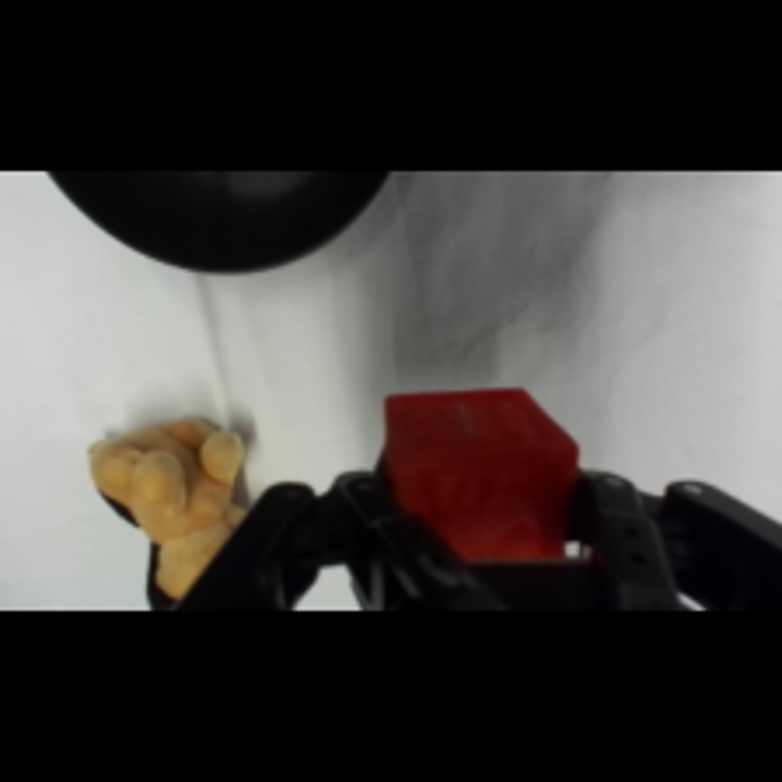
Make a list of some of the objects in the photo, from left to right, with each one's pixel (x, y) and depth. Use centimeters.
tan plush toy: [176, 483]; 22.3 cm
black bowl: [197, 221]; 21.9 cm

